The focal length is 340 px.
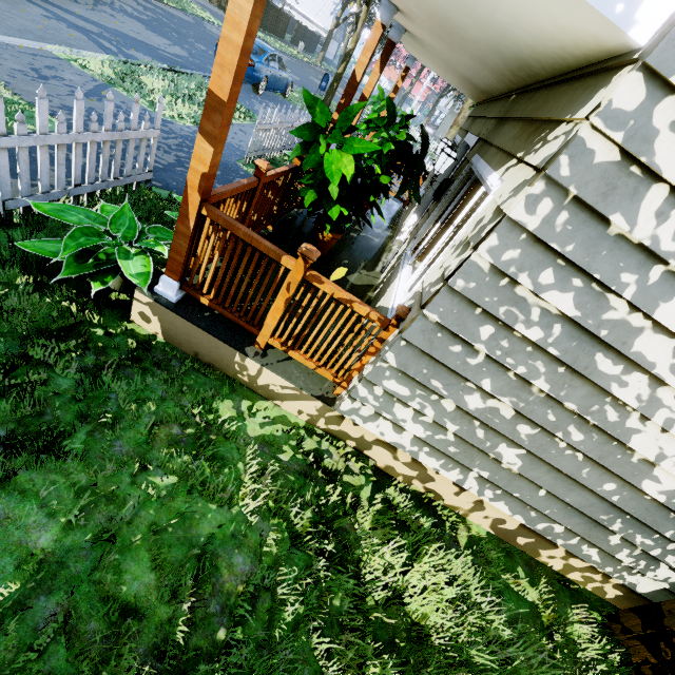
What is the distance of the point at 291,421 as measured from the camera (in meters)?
3.16

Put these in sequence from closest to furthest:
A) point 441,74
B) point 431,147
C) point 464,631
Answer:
point 464,631 → point 441,74 → point 431,147

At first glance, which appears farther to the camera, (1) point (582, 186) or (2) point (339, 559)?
(2) point (339, 559)

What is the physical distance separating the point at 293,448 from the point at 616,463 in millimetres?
2542

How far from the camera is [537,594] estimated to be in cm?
307

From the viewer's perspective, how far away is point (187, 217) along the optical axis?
8.21ft

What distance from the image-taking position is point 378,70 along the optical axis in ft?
17.3

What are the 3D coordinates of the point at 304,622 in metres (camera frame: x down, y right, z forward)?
(1.77, -0.21, 2.10)

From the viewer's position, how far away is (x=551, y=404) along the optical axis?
2445 mm

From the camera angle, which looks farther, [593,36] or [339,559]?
[339,559]

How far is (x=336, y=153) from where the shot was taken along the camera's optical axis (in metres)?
3.50

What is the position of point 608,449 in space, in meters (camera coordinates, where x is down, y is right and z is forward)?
(0.84, 2.03, 2.53)

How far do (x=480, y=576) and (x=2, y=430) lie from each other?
12.3 feet

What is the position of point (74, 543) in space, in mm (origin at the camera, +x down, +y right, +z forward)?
(1156, -1475, 1892)

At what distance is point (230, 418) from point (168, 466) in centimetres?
64

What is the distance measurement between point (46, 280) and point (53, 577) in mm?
2352

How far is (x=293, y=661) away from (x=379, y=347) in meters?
2.06

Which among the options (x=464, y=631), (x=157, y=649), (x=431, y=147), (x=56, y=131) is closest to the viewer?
(x=157, y=649)

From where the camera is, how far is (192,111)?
7.67 m

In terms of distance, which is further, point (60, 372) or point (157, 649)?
point (60, 372)

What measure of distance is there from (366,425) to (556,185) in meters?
2.20

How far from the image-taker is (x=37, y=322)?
2646 mm

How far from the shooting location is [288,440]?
9.84 ft
